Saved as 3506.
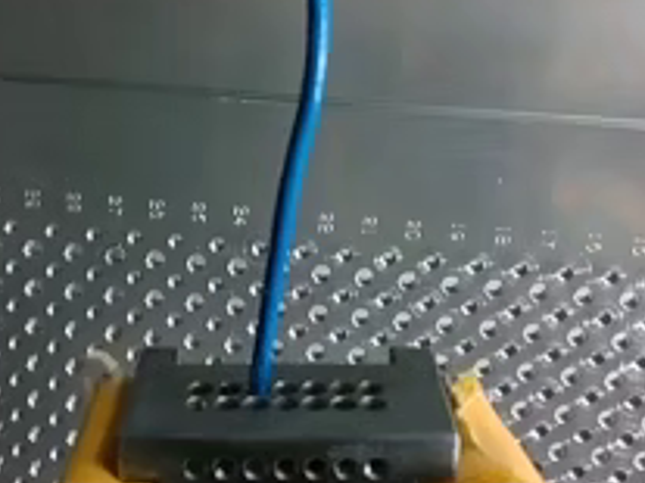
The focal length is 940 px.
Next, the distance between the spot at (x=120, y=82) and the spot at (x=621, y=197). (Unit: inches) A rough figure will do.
approximately 9 inches
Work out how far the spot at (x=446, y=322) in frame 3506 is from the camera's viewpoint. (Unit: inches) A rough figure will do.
approximately 18 inches
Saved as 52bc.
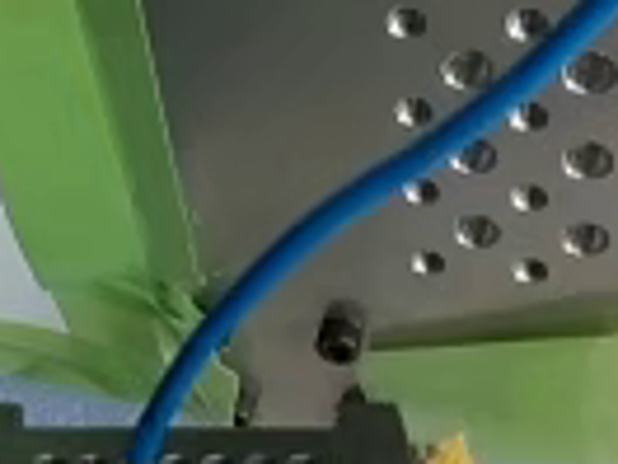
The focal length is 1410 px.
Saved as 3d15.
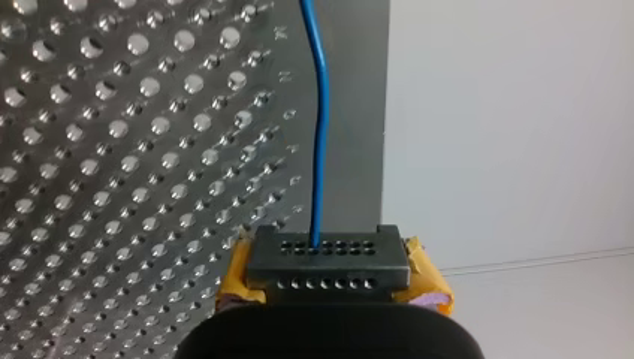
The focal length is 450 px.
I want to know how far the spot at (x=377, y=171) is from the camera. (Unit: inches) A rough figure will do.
approximately 10 inches
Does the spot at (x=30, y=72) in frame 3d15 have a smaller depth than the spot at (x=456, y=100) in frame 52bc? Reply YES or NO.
YES
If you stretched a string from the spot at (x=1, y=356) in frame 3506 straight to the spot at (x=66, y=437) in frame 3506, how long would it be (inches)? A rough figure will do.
approximately 2 inches
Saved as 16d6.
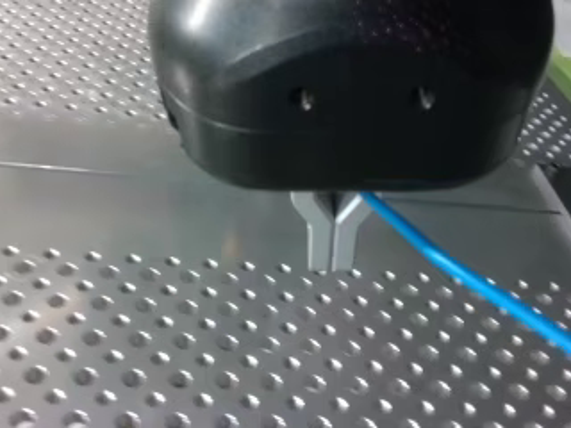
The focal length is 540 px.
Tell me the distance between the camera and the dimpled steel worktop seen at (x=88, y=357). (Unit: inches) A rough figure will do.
approximately 9 inches
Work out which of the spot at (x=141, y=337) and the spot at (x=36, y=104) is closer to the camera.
the spot at (x=141, y=337)
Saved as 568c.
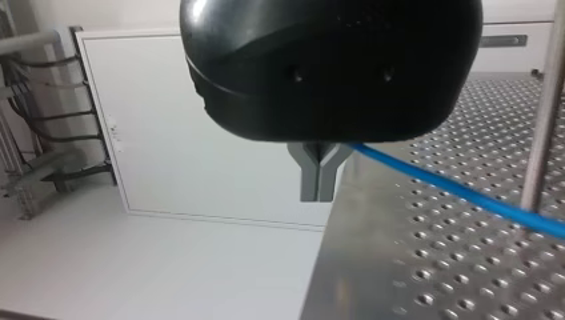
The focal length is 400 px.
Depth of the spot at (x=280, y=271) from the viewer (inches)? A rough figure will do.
approximately 51 inches
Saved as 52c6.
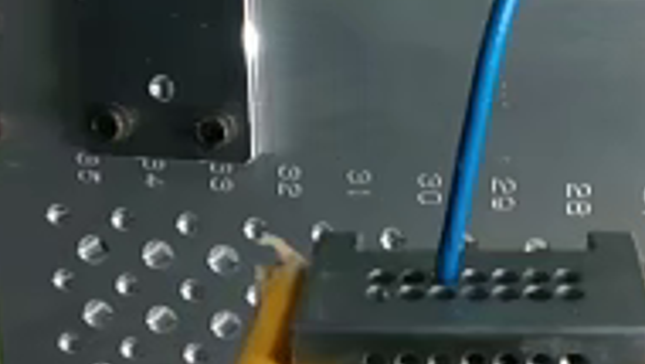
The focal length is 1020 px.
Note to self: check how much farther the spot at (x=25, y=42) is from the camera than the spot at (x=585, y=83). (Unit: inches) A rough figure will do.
approximately 2 inches
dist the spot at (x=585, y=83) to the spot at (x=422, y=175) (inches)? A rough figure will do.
approximately 2 inches
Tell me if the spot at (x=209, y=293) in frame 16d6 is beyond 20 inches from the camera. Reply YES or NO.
NO
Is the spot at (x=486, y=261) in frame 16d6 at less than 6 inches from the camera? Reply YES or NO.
NO
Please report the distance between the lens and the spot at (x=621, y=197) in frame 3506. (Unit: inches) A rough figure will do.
approximately 17 inches
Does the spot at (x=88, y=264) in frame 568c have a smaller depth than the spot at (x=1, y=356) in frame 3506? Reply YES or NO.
NO
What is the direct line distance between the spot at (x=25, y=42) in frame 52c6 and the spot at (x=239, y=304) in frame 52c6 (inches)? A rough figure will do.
approximately 4 inches
